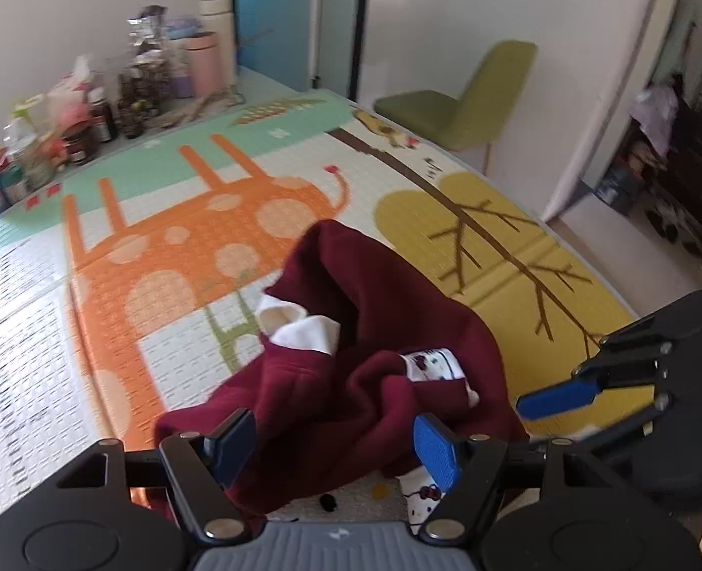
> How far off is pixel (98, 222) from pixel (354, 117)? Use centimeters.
Just about 51 cm.
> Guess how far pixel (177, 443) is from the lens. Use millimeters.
The camera is 89 mm from pixel (177, 443).
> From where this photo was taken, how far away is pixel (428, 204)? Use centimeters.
It's roughly 51 cm from the lens.
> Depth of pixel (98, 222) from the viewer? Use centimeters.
46 cm from the camera.
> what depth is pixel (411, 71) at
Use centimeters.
Maybe 178 cm.
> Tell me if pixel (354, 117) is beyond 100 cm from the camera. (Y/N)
N
